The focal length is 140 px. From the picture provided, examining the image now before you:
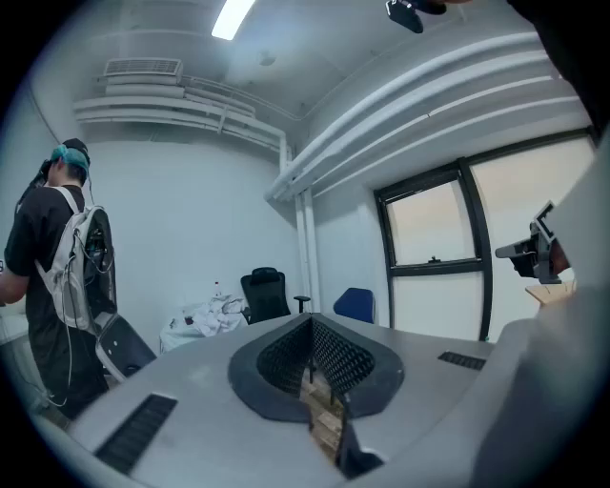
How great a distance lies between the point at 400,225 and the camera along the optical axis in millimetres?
1290

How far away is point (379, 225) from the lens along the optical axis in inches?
53.41

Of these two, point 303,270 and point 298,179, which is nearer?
point 298,179

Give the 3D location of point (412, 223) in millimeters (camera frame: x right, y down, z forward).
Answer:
(1021, -202, 1198)

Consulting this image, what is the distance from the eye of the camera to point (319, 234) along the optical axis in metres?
1.76

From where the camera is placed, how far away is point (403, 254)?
4.182 feet

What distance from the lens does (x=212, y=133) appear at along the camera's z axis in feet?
4.62

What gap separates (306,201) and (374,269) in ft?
3.35

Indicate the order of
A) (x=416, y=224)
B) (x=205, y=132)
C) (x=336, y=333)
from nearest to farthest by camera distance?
(x=336, y=333), (x=416, y=224), (x=205, y=132)

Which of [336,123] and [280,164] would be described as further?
[280,164]

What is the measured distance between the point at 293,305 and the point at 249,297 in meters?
0.65

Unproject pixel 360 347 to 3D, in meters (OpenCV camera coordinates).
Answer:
(0.027, 0.052, 0.061)

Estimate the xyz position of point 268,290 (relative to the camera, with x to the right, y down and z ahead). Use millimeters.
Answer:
(-422, 512, 1535)

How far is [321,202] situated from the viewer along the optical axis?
1735 mm

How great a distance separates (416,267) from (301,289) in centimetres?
140.1

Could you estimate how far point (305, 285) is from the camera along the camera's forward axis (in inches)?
64.59

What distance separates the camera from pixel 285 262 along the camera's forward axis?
1.85 meters

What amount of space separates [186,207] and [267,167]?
1.21 m

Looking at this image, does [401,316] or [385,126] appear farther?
[401,316]

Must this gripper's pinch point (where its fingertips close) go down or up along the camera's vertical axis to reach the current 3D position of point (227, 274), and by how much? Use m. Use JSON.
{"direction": "down", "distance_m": 0.270}

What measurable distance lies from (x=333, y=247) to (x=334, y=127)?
1.15 meters

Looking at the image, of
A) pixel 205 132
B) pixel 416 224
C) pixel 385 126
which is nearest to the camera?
pixel 385 126

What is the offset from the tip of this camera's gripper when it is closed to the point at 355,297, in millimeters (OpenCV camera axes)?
(406, 393, 1012)

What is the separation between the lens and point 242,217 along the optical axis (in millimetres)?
1586

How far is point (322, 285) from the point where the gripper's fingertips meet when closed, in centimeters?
167.9

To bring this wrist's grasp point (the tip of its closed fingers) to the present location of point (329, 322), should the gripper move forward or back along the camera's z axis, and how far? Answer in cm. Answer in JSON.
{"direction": "back", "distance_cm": 1.8}

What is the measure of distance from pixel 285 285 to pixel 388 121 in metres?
1.94
